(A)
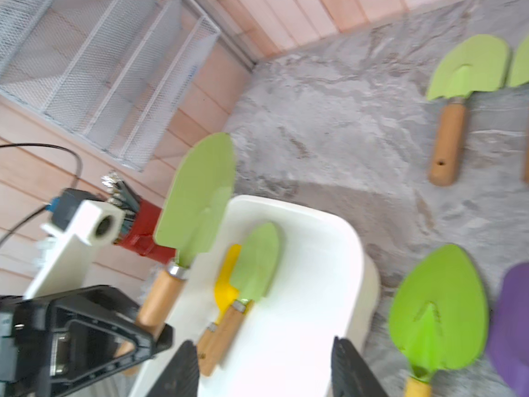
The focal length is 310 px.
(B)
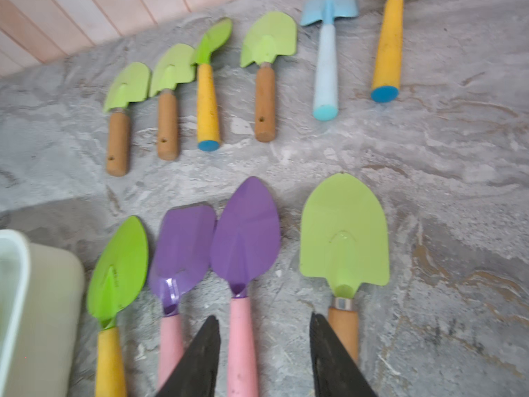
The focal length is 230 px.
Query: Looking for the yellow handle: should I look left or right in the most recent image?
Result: Left.
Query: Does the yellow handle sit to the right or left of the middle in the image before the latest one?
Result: Right.
